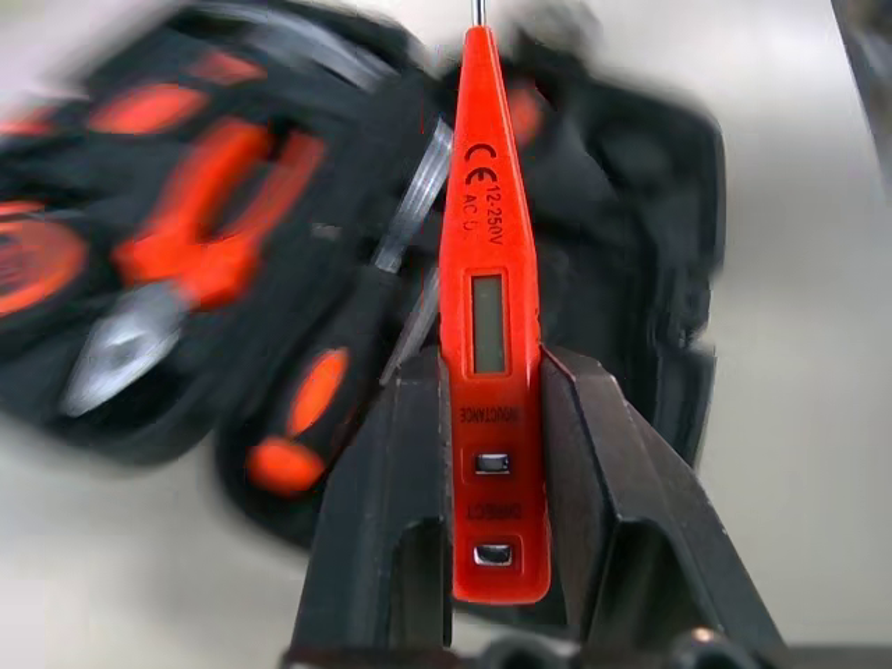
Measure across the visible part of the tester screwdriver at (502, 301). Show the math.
True span ≈ 1.7 cm
Edge pixels: (440, 304), (538, 300)
Span in the image = √((538 − 440)² + (304 − 300)²) = 98 px
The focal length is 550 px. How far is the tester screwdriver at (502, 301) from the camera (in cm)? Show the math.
Distance = focal length × true span ÷ span in the image = 550 × 1.7 ÷ 98 = 9.5 cm
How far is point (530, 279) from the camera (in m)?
0.10
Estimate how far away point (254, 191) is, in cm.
21.4
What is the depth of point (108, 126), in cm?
22.1
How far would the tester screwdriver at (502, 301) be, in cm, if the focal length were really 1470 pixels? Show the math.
Distance = focal length × true span ÷ span in the image = 1470 × 1.7 ÷ 98 = 25.5 cm
